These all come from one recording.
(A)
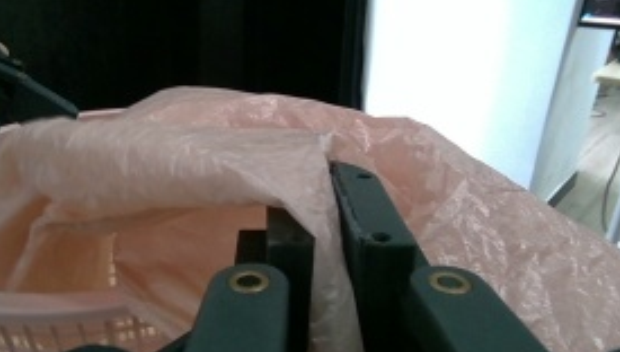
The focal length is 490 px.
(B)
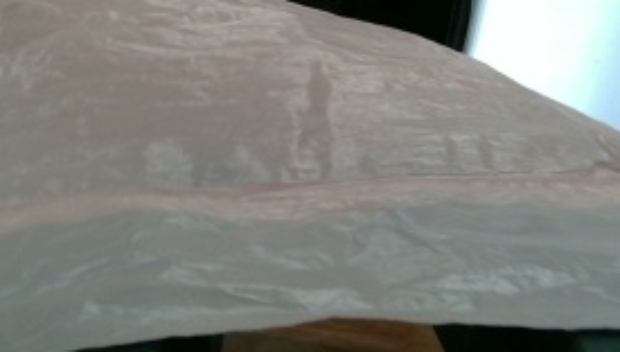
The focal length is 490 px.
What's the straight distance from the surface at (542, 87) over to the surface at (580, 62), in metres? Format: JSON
{"value_m": 0.14}
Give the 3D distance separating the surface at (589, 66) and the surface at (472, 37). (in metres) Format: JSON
{"value_m": 0.38}
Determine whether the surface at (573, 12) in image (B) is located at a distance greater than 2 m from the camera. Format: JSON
{"value": false}
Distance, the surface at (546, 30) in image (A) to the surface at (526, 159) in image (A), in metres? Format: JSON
{"value_m": 0.44}
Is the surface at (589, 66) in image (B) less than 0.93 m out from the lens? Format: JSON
{"value": false}
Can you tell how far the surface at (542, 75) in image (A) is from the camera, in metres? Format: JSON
{"value_m": 1.67}
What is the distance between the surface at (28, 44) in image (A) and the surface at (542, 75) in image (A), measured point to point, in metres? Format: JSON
{"value_m": 1.56}
